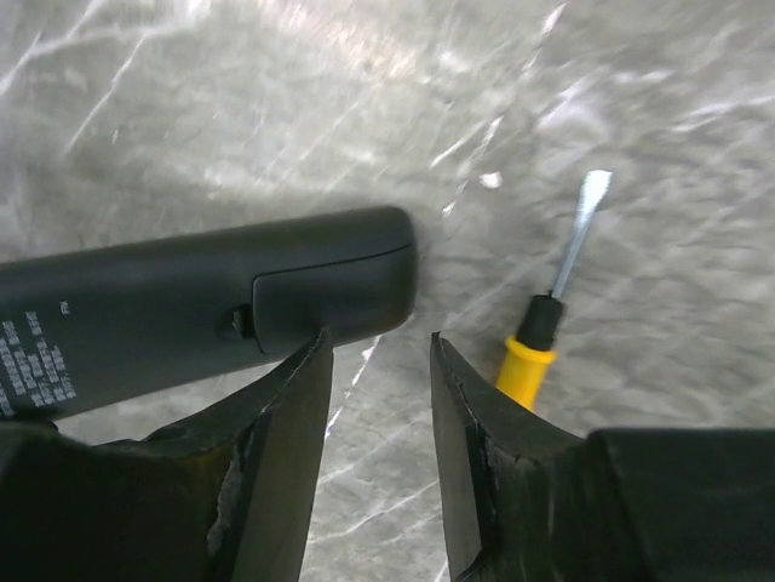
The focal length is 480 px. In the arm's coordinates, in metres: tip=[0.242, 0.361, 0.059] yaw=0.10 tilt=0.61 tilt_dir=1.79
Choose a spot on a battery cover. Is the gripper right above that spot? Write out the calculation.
Battery cover: at (333, 291)
Spot straight below the gripper: (385, 329)
Error right in the image ≈ -0.015 m
Error up in the image ≈ 0.017 m
Image right, in the arm's axes = (cos(yaw), sin(yaw)) = (cos(0.10), sin(0.10)) = (0.995, 0.100)
Image up, in the arm's axes = (-sin(yaw), cos(yaw)) = (-0.100, 0.995)
Move = error right × image right + error up × image up = -0.015 × (0.995, 0.100) + 0.017 × (-0.100, 0.995) = (-0.017, 0.015) m
Target = tip + move = (0.242, 0.361) + (-0.017, 0.015) = (0.225, 0.376) m
Length of the move = √((-0.017)² + 0.015²) = 0.023 m
Lined up (within 0.02 m)? 0.023 ≥ 0.02, so no
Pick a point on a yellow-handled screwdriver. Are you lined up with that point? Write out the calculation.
Yellow-handled screwdriver: at (545, 334)
Spot straight below the gripper: (385, 329)
Error right in the image ≈ 0.058 m
Error up in the image ≈ -0.006 m
Image right, in the arm's axes = (cos(yaw), sin(yaw)) = (cos(0.10), sin(0.10)) = (0.995, 0.100)
Image up, in the arm's axes = (-sin(yaw), cos(yaw)) = (-0.100, 0.995)
Move = error right × image right + error up × image up = 0.058 × (0.995, 0.100) + (-0.006) × (-0.100, 0.995) = (0.058, 0.000) m
Target = tip + move = (0.242, 0.361) + (0.058, 0.000) = (0.300, 0.361) m
Length of the move = √(0.058² + 0.000²) = 0.058 m
Lined up (within 0.02 m)? 0.058 ≥ 0.02, so no
